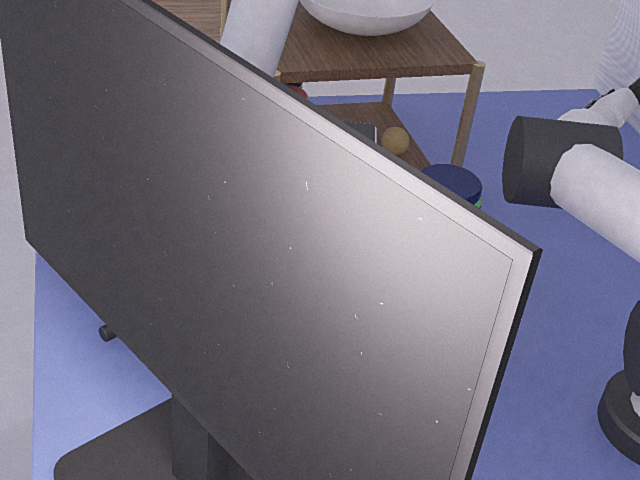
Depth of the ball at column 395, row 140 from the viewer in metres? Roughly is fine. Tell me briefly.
About 1.33 meters from the camera.

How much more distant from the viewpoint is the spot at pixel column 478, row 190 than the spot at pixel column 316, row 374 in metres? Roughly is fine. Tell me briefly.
It's 0.47 meters deeper.

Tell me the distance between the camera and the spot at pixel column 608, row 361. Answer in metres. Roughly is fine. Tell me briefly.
Depth: 1.06 meters.

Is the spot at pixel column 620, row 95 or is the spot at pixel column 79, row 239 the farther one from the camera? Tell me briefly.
My answer is the spot at pixel column 620, row 95.

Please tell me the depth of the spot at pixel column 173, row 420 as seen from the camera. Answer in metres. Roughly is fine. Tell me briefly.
I'd estimate 0.82 meters.

